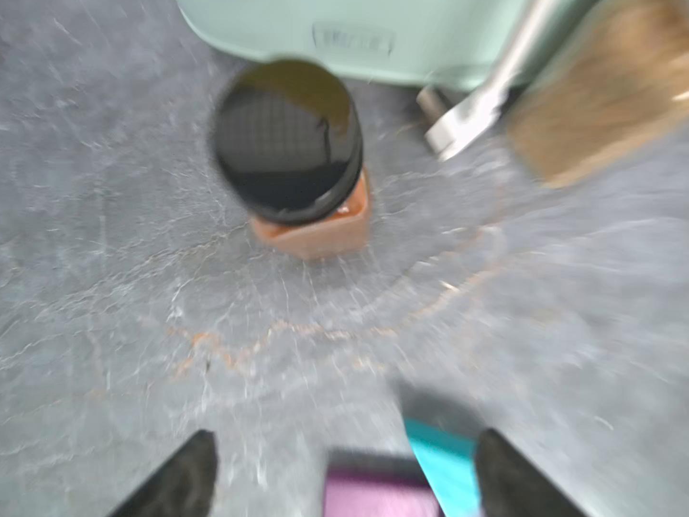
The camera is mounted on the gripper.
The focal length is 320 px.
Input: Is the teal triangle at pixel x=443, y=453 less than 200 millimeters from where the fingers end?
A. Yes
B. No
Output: A
